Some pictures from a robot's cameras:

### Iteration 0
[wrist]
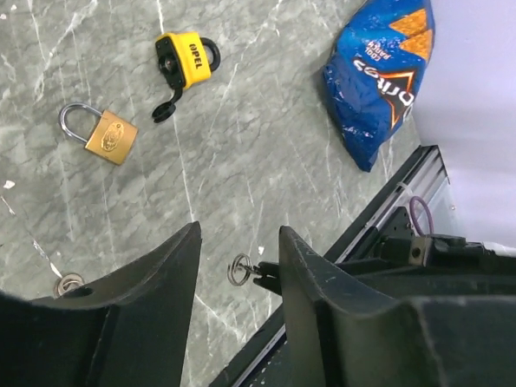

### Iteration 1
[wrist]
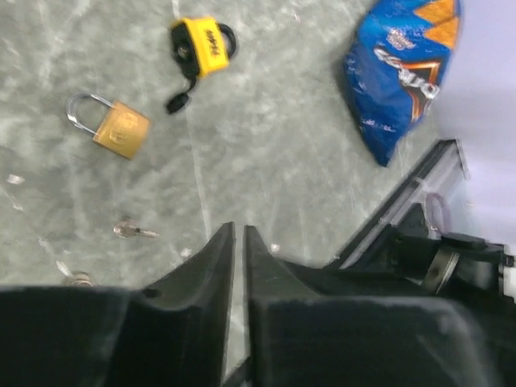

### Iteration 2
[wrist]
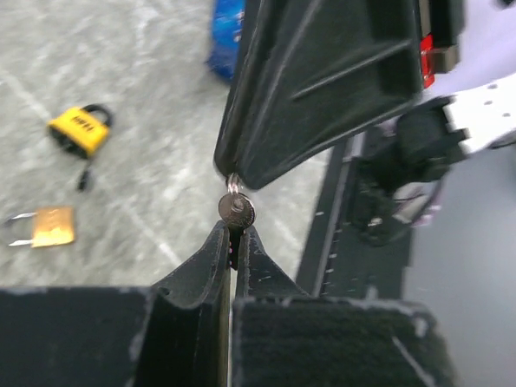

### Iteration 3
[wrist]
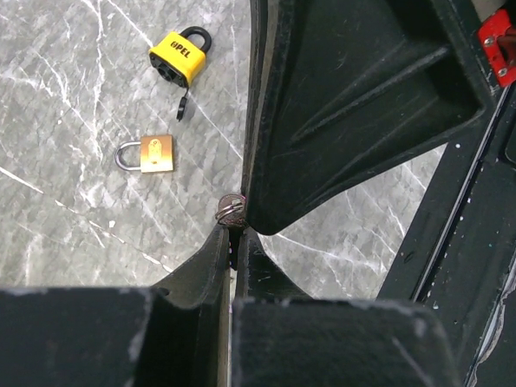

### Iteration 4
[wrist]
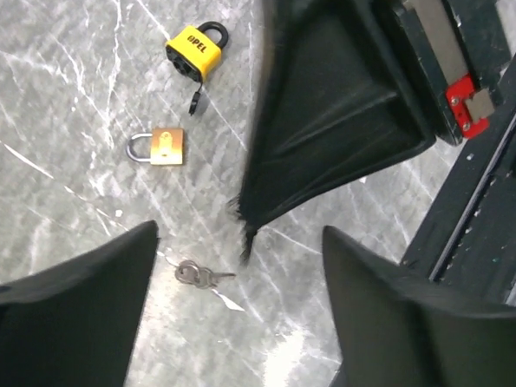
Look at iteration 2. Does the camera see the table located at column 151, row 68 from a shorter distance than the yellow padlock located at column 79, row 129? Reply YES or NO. NO.
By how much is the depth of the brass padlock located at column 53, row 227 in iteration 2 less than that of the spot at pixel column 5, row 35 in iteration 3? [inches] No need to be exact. 2
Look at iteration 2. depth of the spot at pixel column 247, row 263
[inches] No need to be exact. 4
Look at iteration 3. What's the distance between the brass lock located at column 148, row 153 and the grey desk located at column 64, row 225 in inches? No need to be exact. 4
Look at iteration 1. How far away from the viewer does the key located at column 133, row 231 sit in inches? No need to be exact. 11
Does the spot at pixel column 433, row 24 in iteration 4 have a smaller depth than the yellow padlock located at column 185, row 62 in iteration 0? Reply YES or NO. YES.
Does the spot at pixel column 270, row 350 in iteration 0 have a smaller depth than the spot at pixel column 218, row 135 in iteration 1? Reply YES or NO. NO.
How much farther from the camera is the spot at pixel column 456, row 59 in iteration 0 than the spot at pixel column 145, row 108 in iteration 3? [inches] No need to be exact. 9
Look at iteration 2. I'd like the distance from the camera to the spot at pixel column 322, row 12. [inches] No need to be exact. 4
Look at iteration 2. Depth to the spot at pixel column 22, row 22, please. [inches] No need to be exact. 15
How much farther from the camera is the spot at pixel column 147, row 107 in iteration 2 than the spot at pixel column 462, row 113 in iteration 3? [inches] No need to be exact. 13
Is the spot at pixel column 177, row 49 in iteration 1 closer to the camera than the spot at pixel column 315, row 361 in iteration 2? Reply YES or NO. NO.
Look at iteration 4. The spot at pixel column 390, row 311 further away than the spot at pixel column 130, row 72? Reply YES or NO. NO.
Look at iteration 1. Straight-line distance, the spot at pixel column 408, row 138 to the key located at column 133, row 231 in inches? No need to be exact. 18
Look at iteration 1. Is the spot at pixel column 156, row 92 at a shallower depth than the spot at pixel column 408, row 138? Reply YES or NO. YES.
